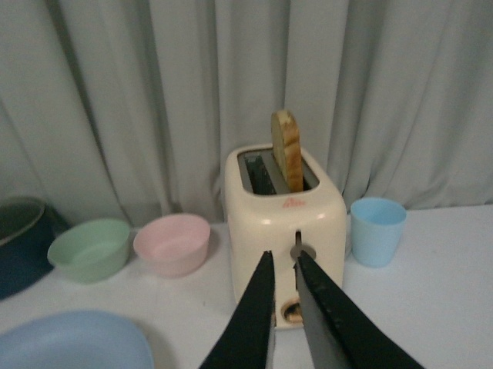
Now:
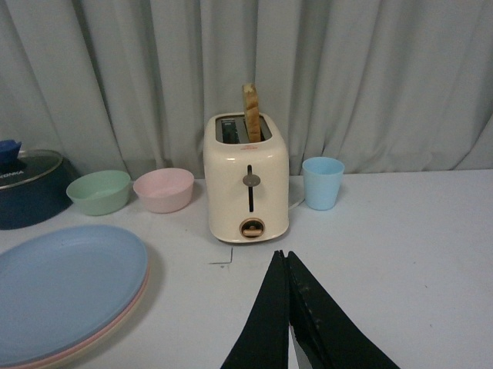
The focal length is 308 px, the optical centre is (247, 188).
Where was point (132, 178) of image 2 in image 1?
[133, 225]
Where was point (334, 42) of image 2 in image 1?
[389, 53]
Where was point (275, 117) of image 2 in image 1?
[311, 148]
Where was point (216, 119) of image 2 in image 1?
[238, 155]
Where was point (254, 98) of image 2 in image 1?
[294, 131]
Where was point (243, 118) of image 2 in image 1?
[271, 151]
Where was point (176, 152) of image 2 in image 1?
[185, 194]
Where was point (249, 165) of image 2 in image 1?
[297, 231]
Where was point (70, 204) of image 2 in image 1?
[54, 267]
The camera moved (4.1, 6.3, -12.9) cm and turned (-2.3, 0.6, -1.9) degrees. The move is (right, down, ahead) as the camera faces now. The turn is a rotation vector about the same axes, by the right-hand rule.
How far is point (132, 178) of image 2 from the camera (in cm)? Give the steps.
In image 1: (133, 225)
Lens distortion: small
With the camera's turn undone = (133, 225) rotated by (2.3, -0.6, 1.9) degrees = (129, 209)
Shift in y = 209 - 178 = 31 px
Pixels from centre = 209 - 188 = 21 px
Depth = (focal length × move down - pixels from centre × move ahead) / shift = (308 × 6.3 - 21 × (-12.9)) / 31 = (1940.4 - (-270.9)) / 31 = 2211.3 / 31 = 71.3 cm
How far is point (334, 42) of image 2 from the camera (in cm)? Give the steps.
In image 1: (389, 53)
Lens distortion: small
With the camera's turn undone = (389, 53) rotated by (2.3, -0.6, 1.9) degrees = (392, 44)
Shift in x = 392 - 334 = 58 px
Pixels from centre = 392 - 247 = 145 px
Depth = (focal length × move right - pixels from centre × move ahead) / shift = (308 × 4.1 - 145 × (-12.9)) / 58 = (1262.8 - (-1870.5)) / 58 = 3133.3 / 58 = 54.0 cm
